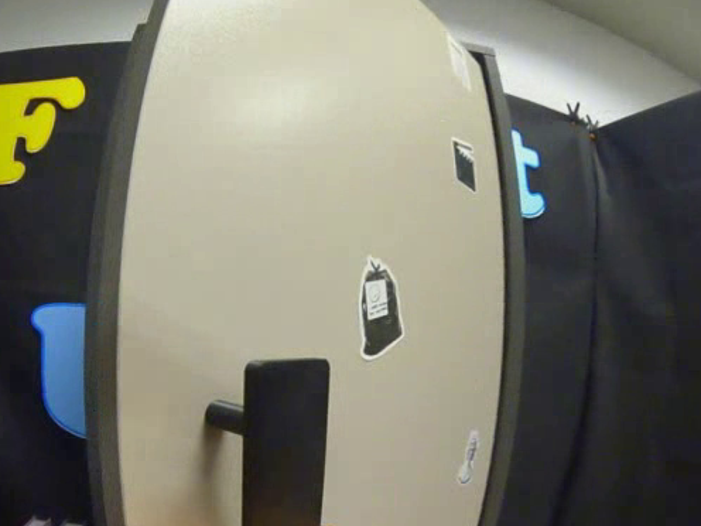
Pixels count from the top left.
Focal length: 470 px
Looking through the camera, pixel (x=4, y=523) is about 0.59 m away.
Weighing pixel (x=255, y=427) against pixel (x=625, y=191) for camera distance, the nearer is pixel (x=255, y=427).
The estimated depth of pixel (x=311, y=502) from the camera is 0.11 m.
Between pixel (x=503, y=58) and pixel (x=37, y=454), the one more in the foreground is pixel (x=37, y=454).
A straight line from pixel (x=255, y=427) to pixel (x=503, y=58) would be 1.61 m long.
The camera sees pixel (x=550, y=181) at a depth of 1.15 m.
